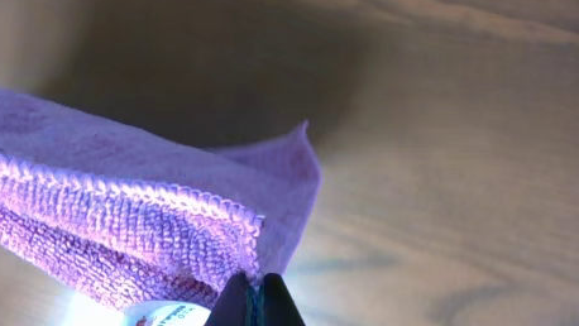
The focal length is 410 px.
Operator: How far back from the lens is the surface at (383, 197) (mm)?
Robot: 324 millimetres
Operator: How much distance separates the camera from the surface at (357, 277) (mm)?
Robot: 327 millimetres
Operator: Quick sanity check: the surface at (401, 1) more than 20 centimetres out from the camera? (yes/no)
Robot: yes
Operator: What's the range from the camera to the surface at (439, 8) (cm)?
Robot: 31.9 centimetres
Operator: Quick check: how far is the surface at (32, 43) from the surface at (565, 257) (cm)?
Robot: 46.5 centimetres
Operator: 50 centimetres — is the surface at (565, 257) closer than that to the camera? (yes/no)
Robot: yes
